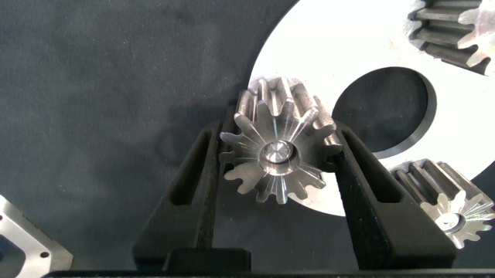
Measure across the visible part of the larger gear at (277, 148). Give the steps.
True span ~ 5.0 cm
Endpoints: (257, 192), (305, 88)
Apparent span = sqrt((305 - 257)**2 + (192 - 88)**2) = 115 px
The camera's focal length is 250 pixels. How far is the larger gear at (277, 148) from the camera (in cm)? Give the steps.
Depth = focal length * true span / apparent span = 250 * 5.0 / 115 = 10.9 cm
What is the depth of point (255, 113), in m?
0.101
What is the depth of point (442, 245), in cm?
6.3
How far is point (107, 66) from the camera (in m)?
0.129
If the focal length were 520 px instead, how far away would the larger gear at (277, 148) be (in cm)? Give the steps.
Depth = focal length * true span / apparent span = 520 * 5.0 / 115 = 22.6 cm
